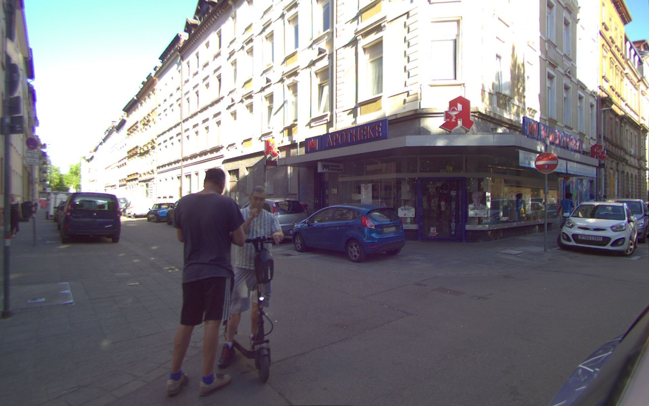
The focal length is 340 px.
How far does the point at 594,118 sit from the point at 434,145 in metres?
18.6

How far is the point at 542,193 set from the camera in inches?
666

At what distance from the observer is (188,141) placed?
103 ft

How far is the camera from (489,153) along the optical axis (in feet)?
38.7

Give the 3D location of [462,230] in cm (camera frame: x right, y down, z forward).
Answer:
(508, 109, 1194)

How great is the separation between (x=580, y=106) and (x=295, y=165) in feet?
56.4

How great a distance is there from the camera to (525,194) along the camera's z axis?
52.1 ft

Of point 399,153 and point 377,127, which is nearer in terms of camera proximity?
point 377,127

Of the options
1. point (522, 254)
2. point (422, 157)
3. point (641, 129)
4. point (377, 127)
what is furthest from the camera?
point (641, 129)

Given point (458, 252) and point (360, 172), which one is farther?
point (360, 172)

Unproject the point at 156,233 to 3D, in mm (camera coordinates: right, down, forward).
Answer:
(-7735, 1548, 15849)

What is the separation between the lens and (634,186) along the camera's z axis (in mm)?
29424

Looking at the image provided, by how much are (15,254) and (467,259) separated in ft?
39.2

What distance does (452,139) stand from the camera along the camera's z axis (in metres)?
9.80

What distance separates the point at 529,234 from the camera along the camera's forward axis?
45.0 ft

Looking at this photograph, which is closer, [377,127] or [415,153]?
[377,127]

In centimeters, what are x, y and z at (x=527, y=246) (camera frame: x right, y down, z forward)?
(649, 143, 1050)

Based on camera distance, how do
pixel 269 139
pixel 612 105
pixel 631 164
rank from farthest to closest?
1. pixel 631 164
2. pixel 612 105
3. pixel 269 139

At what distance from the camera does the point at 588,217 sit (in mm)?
9999

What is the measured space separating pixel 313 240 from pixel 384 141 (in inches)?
146

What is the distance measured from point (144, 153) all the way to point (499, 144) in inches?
1762

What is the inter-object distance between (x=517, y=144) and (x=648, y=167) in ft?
117

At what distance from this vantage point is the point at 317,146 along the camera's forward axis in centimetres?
1334
